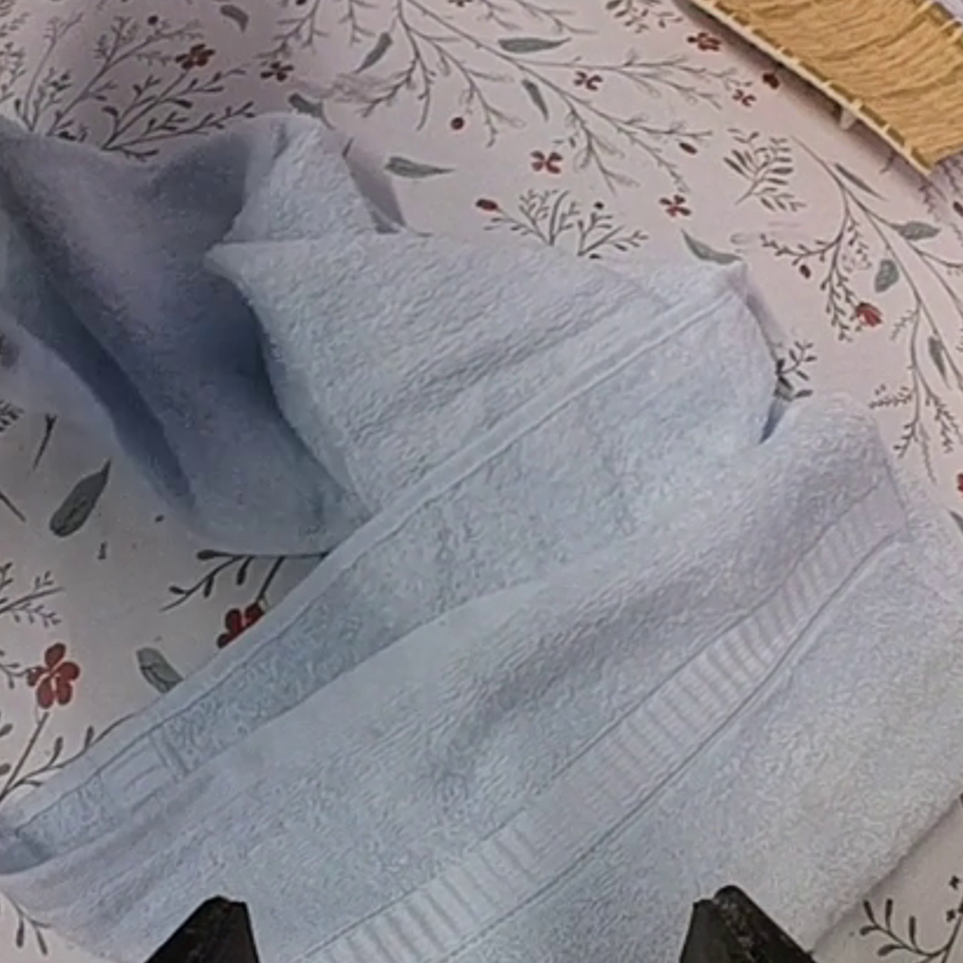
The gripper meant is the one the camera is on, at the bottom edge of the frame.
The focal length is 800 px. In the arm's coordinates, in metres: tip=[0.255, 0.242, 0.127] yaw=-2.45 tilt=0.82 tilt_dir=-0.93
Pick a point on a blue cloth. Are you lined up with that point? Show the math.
Blue cloth: pixel (642, 647)
Going straight down, the gripper lands at: (448, 879)
Gap right in the image: about 0.057 m
Gap up in the image: about 0.063 m
Image right, in the arm's axes = (cos(yaw), sin(yaw)) = (cos(-2.45), sin(-2.45)) = (-0.770, -0.638)
Image up, in the arm's axes = (-sin(yaw), cos(yaw)) = (0.638, -0.770)
Move = gap right * image right + gap up * image up = 0.057 * (-0.770, -0.638) + 0.063 * (0.638, -0.770) = (-0.004, -0.085) m
Goal = tip + move = (0.255, 0.242) + (-0.004, -0.085) = (0.251, 0.157) m
Distance to move = sqrt((-0.004)^2 + (-0.085)^2) = 0.085 m
Lined up (within 0.02 m)? 0.085 >= 0.02, so no
